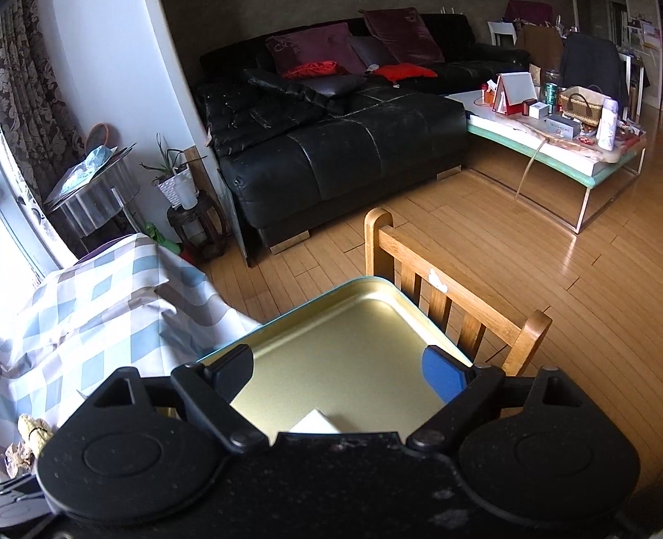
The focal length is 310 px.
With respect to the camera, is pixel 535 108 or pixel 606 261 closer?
pixel 606 261

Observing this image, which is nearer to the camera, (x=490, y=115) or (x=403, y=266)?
(x=403, y=266)

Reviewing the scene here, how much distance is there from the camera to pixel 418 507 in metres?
0.038

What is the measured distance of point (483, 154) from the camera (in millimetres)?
1345

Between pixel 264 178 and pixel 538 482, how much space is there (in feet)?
3.103

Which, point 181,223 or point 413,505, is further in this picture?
point 181,223

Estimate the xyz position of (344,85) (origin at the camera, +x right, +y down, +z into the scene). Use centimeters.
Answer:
(2.2, -85.1, 121.1)

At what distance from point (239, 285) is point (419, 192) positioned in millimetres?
785

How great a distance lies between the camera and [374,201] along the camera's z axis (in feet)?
3.759

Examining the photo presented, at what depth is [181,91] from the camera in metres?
0.865

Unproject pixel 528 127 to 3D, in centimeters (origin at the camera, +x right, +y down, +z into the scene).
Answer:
(67.3, -52.2, 86.7)

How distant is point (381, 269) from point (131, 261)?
1.756 ft

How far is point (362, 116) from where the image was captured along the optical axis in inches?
40.31

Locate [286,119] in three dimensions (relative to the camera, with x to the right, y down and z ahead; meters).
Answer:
(-0.197, -0.570, 1.032)

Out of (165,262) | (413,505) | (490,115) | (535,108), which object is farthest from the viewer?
(490,115)

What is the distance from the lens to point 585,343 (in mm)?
591

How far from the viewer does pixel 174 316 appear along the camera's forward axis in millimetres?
438

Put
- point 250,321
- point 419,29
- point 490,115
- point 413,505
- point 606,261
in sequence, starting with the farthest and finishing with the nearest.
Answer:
point 419,29 → point 490,115 → point 606,261 → point 250,321 → point 413,505

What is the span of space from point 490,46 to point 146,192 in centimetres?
296.7

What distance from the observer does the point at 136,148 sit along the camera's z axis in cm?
89.1

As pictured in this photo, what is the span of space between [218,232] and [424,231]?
0.801 m

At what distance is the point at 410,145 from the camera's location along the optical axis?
1.034m

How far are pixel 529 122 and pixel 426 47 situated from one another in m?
1.560
